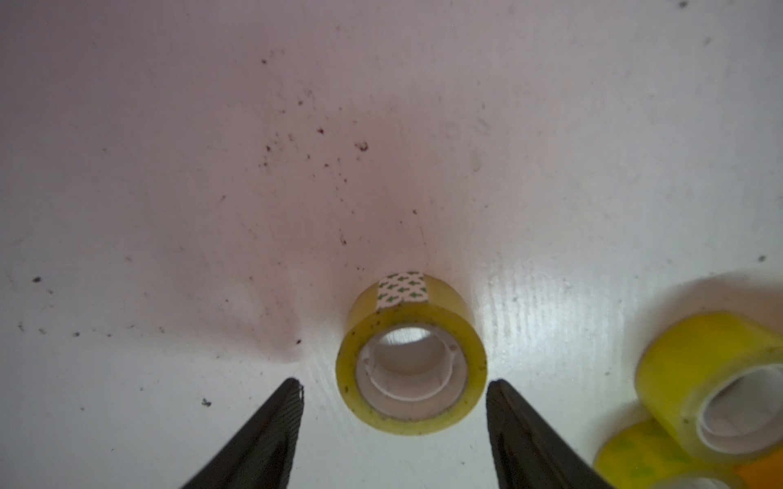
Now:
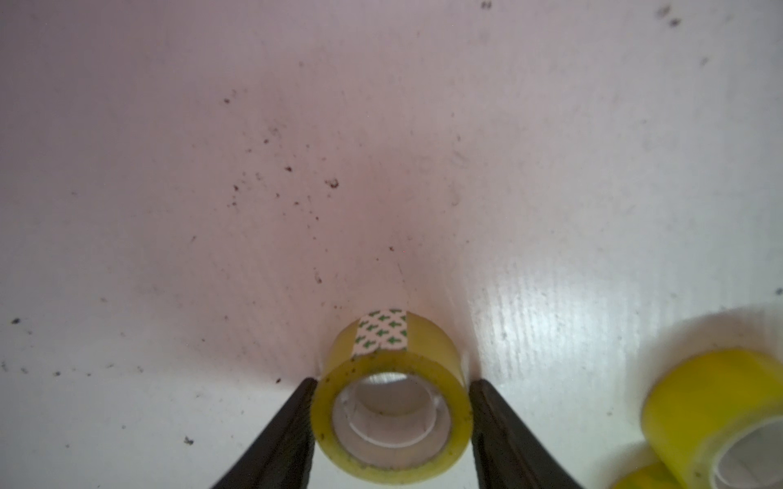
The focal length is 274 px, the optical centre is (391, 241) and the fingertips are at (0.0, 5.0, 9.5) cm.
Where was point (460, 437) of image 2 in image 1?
[475, 386]
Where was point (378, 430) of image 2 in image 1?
[396, 386]
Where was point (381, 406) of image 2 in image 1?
[397, 366]
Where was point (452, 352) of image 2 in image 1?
[468, 311]
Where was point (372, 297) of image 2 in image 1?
[394, 259]
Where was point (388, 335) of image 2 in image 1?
[409, 291]
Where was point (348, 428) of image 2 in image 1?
[369, 383]
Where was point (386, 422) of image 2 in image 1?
[402, 380]
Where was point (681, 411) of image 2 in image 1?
[672, 367]
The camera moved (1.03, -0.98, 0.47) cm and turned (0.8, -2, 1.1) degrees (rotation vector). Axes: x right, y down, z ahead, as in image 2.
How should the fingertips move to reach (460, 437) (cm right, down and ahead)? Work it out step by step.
In image 1: (475, 386)
Lens distortion: small
With the camera's turn undone = (475, 386) rotated by (-0.8, 2, -1.1) degrees = (489, 391)
Disparity in y = 391 − 437 = -46 px
Pixels from centre = 391 − 241 = 150 px
Depth = (focal length × move down − pixels from centre × move ahead) ÷ disparity = (274 × (-0.98) − 150 × 0.47) ÷ (-46) = (-268.52 − 70.5) ÷ (-46) = -339.02 ÷ (-46) = 7.4 cm
Right of the camera ≈ 1.9 cm
Down from the camera ≈ 5.0 cm
Offset = (right, down, depth) − fingertips = (1.9, 5.0, 7.4) − (0.0, 5.0, 9.5) = (1.9, 0.0, -2.1) cm
Is that point where the fingertips would close? maybe
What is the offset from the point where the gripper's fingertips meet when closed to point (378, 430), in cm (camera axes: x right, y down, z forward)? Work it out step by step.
In image 1: (396, 386)
Lens distortion: small
With the camera's turn undone = (396, 386) rotated by (-0.8, 2, -1.1) degrees = (408, 391)
Disparity in y = 391 − 430 = -39 px
Pixels from centre = 391 − 241 = 150 px
Depth = (focal length × move down − pixels from centre × move ahead) ÷ disparity = (274 × (-0.98) − 150 × 0.47) ÷ (-39) = (-268.52 − 70.5) ÷ (-39) = -339.02 ÷ (-39) = 8.7 cm
Right of the camera ≈ -0.4 cm
Down from the camera ≈ 5.6 cm
Offset = (right, down, depth) − fingertips = (-0.4, 5.6, 8.7) − (0.0, 5.0, 9.5) = (-0.4, 0.6, -0.8) cm
Is that point where the fingertips would close? yes
